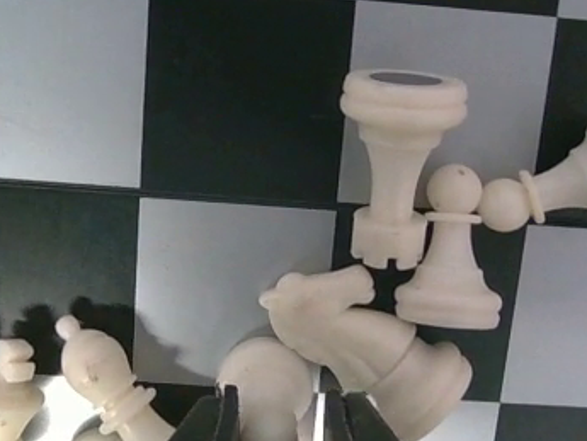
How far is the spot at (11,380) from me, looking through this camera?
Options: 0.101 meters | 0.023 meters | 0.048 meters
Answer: 0.101 meters
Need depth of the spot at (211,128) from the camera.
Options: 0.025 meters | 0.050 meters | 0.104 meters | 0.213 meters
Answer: 0.104 meters
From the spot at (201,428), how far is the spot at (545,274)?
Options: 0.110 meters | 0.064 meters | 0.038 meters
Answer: 0.064 meters
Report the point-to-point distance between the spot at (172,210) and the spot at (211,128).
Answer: 0.015 meters.
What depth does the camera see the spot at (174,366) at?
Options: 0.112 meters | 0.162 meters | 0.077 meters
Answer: 0.112 meters
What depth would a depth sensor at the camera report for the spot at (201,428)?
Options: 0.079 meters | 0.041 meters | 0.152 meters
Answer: 0.079 meters
